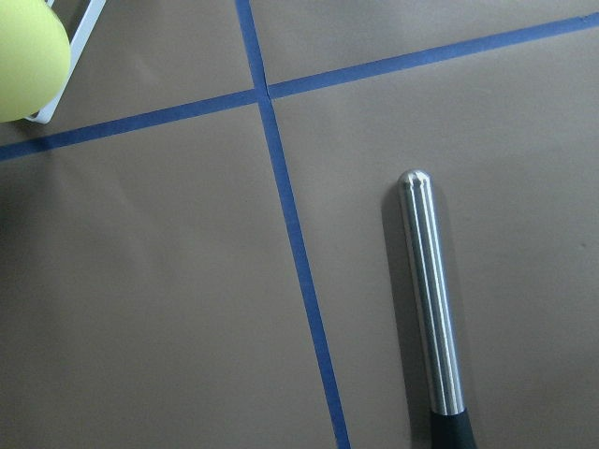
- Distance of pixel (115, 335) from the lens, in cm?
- 32.1 cm
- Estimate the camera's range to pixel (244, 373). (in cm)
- 32.6 cm
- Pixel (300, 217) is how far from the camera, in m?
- 0.317 m
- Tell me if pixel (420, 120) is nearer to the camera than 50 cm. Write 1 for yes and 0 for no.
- 1
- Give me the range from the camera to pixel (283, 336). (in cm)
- 32.4 cm
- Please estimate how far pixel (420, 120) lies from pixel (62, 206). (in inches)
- 10.4 in
